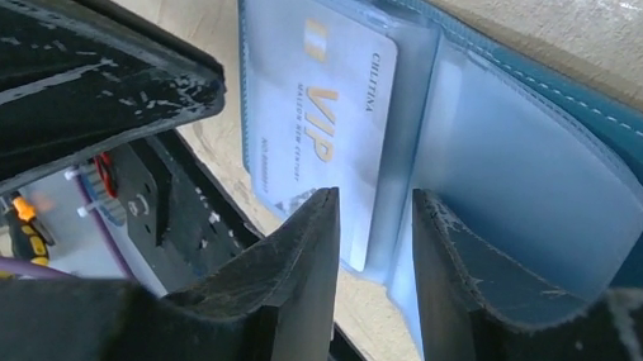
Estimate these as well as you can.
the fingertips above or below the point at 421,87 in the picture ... Below
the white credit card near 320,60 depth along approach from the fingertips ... 3.2 centimeters
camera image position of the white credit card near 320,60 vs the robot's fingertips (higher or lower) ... Higher
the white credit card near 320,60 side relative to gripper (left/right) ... Left
